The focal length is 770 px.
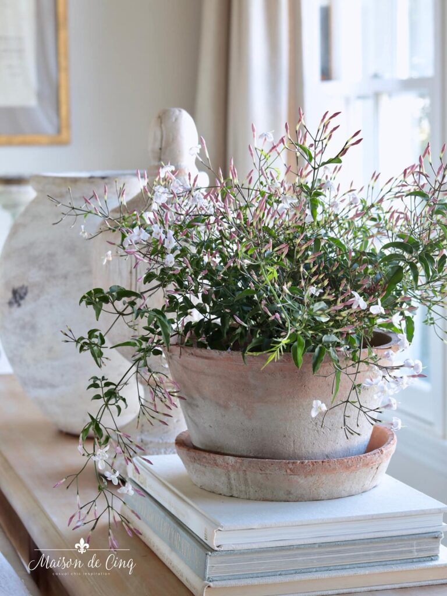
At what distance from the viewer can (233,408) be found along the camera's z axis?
65 centimetres

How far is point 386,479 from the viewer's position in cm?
72

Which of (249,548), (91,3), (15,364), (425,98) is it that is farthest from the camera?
(91,3)

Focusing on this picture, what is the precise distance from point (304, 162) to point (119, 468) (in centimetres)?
104

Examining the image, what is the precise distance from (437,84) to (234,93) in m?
0.74

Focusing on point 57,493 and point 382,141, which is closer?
point 57,493

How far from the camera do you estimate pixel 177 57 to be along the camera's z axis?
100 inches

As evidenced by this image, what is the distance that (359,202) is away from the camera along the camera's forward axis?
2.27ft

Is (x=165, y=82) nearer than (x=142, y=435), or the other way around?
(x=142, y=435)

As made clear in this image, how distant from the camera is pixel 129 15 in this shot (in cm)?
249

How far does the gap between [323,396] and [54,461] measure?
587mm

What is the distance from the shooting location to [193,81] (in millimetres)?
2568

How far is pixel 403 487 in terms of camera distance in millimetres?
705

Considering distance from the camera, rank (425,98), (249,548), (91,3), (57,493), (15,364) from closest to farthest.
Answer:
(249,548) < (57,493) < (15,364) < (425,98) < (91,3)

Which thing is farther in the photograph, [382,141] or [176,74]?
[176,74]

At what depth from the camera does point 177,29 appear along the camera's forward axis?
254 centimetres

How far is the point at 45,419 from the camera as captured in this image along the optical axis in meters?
1.35

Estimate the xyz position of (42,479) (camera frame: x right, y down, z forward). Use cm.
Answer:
(-24, 24, 102)

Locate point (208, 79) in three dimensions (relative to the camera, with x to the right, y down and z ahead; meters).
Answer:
(-0.05, -0.68, 2.42)

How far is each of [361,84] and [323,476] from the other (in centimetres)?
164

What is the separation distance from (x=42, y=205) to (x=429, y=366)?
1.07m

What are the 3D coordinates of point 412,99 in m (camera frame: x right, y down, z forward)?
(0.49, -0.51, 1.99)

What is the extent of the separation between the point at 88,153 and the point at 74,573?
76.0 inches
